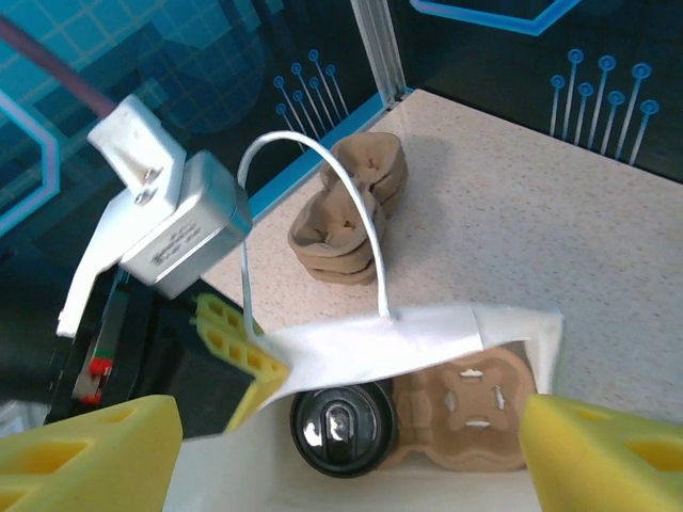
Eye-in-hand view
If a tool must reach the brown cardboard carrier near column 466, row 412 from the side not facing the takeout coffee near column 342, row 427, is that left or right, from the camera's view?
right
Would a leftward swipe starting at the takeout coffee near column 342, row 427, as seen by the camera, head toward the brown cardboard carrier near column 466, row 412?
no
